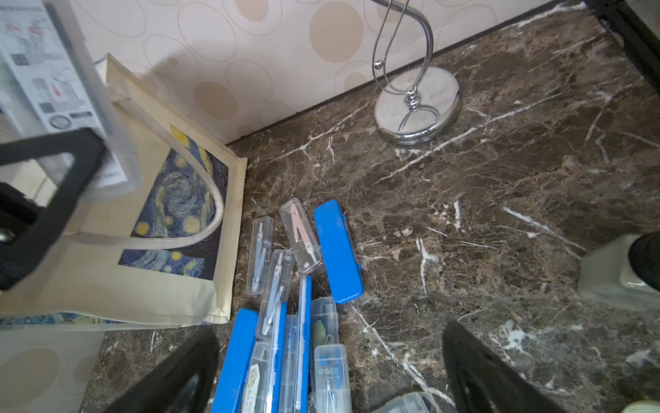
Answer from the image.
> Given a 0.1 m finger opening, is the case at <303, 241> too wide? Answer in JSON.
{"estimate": false}
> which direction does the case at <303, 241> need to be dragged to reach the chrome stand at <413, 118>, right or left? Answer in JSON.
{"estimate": "right"}
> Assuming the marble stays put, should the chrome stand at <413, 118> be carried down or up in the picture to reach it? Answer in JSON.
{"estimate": "down"}
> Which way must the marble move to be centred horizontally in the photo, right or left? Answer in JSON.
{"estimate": "left"}
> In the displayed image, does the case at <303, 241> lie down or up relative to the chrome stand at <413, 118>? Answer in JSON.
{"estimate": "down"}
